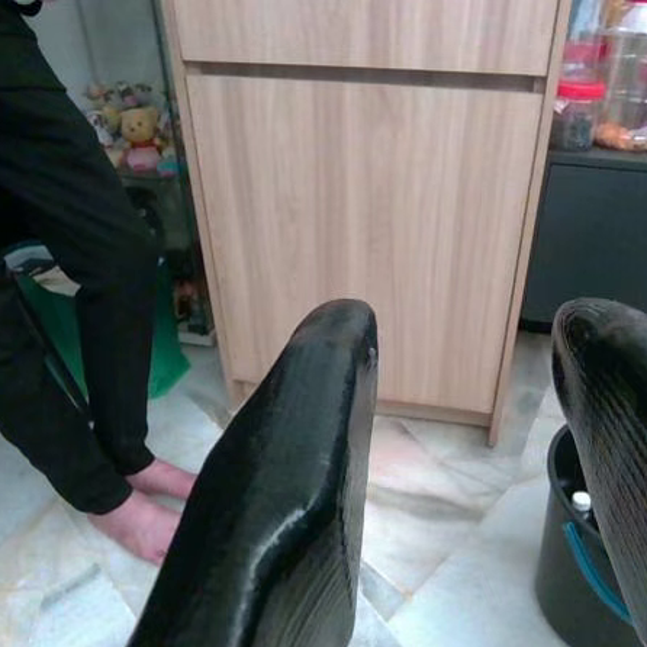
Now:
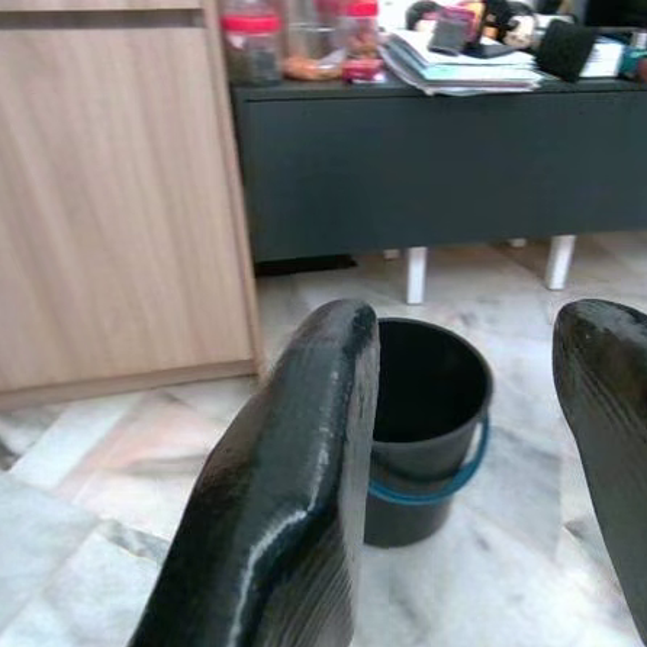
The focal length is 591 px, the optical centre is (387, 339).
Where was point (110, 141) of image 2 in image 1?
[424, 186]
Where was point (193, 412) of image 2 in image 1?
[420, 449]
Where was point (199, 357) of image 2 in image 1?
[440, 398]
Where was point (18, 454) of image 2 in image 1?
hidden
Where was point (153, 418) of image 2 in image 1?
[383, 444]
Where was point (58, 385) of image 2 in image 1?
hidden
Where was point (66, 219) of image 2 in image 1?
[364, 249]
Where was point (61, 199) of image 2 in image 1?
[367, 230]
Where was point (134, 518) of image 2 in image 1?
hidden
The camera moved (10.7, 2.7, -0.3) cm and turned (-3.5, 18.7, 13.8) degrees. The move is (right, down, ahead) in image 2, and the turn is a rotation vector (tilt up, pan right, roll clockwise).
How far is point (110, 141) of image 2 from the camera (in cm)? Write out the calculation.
Match in image 1: (424, 186)
Lens distortion: small
With the camera's turn undone = (424, 186) rotated by (3.5, -18.7, -13.8) degrees = (183, 159)
Parallax in x = 183 - 110 = 73 px
Pixels from centre = 183 - 387 = -204 px
Depth = (focal length · move right - pixels from centre · move ahead) / parallax = (591 · 10.7 - (-204) · (-0.3)) / 73 = (6323.7 - 61.2) / 73 = 6262.5 / 73 = 85.8 cm
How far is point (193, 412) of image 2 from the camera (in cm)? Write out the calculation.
Match in image 1: (420, 449)
Lens distortion: small
With the camera's turn undone = (420, 449) rotated by (3.5, -18.7, -13.8) degrees = (248, 427)
Parallax in x = 248 - 193 = 55 px
Pixels from centre = 248 - 387 = -139 px
Depth = (focal length · move right - pixels from centre · move ahead) / parallax = (591 · 10.7 - (-139) · (-0.3)) / 55 = (6323.7 - 41.7) / 55 = 6282 / 55 = 114.2 cm
